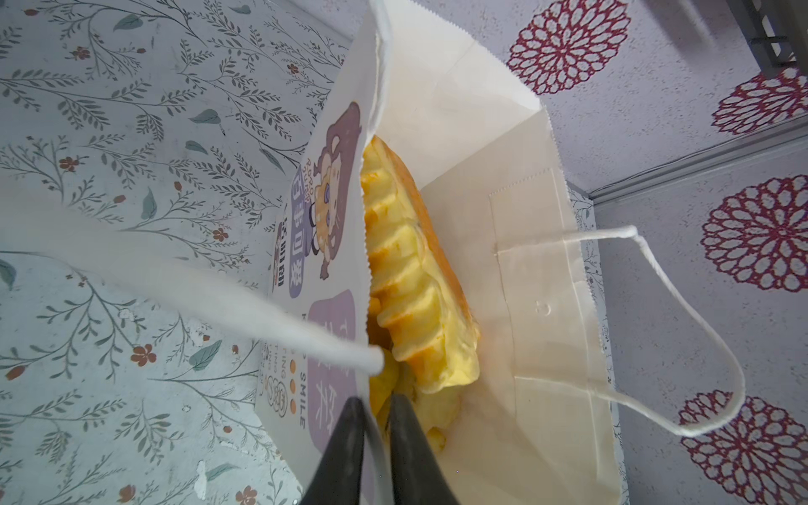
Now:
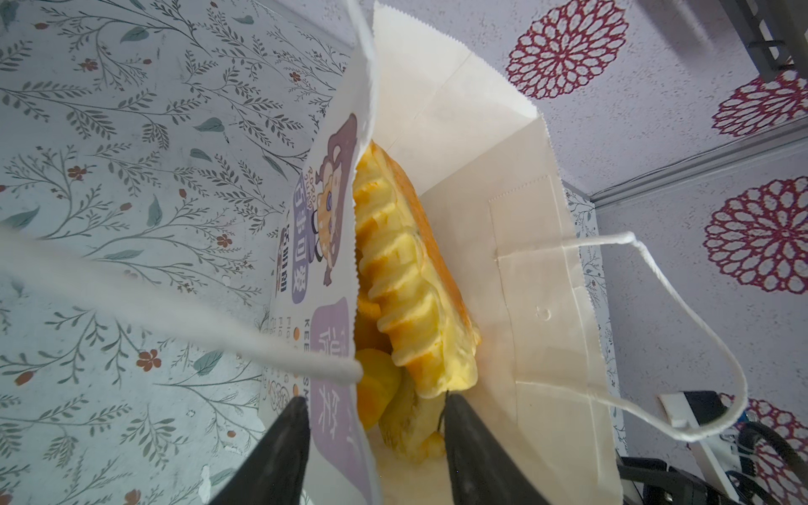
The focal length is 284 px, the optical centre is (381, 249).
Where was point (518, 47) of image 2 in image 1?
[519, 41]
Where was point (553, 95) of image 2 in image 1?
[554, 91]
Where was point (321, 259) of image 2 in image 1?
[317, 252]
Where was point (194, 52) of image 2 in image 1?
[189, 42]
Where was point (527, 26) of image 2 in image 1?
[528, 20]
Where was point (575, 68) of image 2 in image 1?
[575, 64]
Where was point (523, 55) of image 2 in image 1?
[524, 49]
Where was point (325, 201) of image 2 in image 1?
[322, 193]
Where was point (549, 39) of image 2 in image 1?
[551, 34]
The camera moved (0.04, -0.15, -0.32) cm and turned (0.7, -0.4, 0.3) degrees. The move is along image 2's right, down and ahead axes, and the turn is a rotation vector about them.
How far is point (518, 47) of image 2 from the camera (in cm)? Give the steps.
In image 1: (519, 41)
Lens distortion: small, but non-square pixels can throw off triangulation
Depth ≈ 47.9 cm
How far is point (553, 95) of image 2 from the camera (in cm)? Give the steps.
In image 1: (554, 91)
Lens distortion: small, but non-square pixels can throw off triangulation
Depth ≈ 55.2 cm
